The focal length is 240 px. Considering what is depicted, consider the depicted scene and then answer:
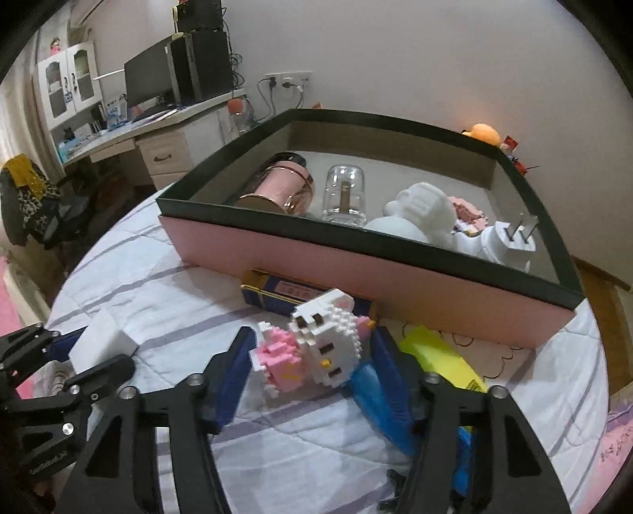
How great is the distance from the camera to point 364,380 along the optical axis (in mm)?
105

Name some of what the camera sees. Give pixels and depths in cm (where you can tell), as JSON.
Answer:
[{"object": "white plug", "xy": [510, 241], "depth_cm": 9.6}, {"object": "pink cup", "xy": [277, 186], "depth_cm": 15.7}, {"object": "clear jar", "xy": [343, 193]}]

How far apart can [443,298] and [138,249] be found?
9.58 inches

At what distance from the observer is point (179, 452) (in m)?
0.043

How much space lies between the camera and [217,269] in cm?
16.3

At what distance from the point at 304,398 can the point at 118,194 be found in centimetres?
243.7

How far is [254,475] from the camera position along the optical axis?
3.21 inches

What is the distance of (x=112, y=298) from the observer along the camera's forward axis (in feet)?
0.492

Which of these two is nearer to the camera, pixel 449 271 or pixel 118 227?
pixel 449 271

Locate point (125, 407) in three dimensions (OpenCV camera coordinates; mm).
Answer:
(-60, 44, 52)

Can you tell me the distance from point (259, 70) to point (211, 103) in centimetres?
35.7

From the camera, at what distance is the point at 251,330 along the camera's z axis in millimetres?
112

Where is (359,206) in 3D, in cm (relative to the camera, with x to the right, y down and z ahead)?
(3.3, -4.5, 16.3)

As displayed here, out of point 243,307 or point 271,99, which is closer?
point 243,307

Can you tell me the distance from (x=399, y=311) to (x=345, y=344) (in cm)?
4.5

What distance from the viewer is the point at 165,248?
0.186 m

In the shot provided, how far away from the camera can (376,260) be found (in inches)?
4.25
